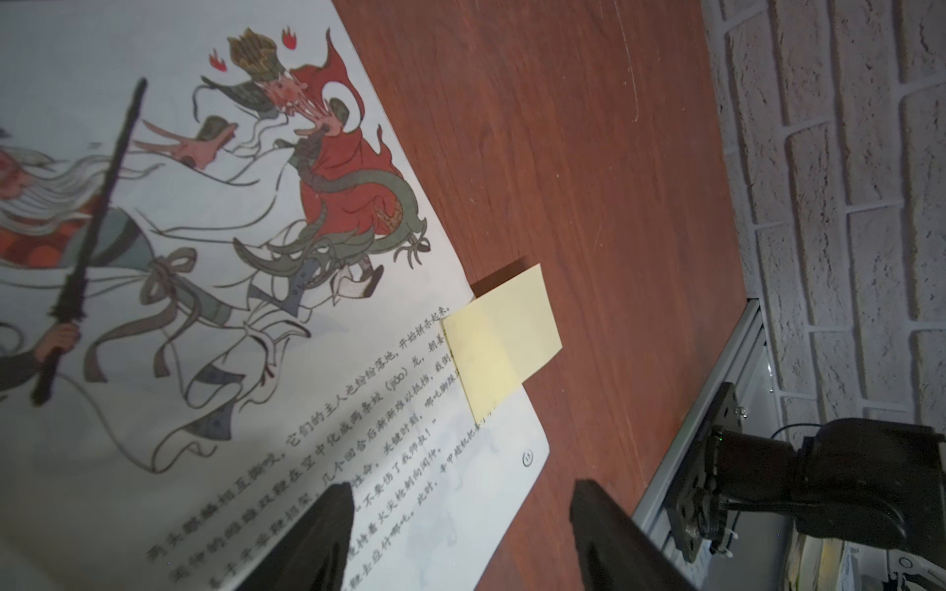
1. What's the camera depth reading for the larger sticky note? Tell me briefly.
17.9 centimetres or so.
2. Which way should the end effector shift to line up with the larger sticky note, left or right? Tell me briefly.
I'd say right.
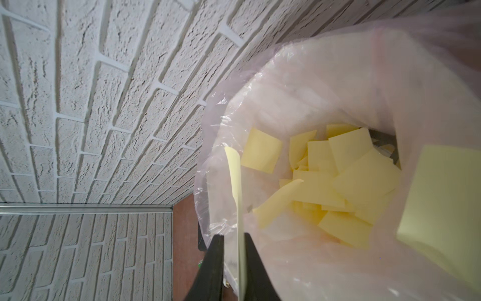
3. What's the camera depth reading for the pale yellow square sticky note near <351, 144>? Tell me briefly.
23.8 centimetres or so.
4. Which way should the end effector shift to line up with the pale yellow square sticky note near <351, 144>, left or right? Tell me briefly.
I'd say right.
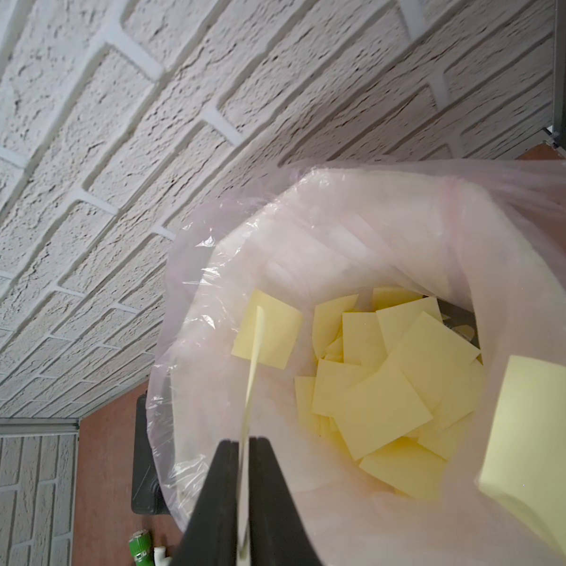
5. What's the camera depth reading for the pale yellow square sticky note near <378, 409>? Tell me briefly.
27.5 centimetres or so.
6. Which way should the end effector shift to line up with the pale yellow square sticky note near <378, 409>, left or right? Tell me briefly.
I'd say right.
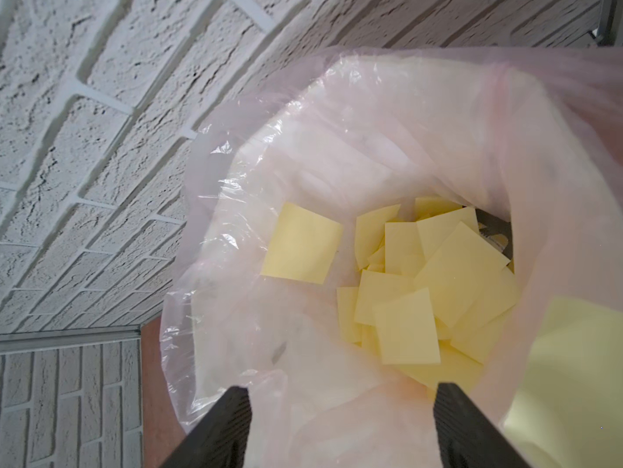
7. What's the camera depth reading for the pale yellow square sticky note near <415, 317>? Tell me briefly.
26.3 centimetres or so.
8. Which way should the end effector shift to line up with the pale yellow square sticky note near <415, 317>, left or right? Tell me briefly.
I'd say right.
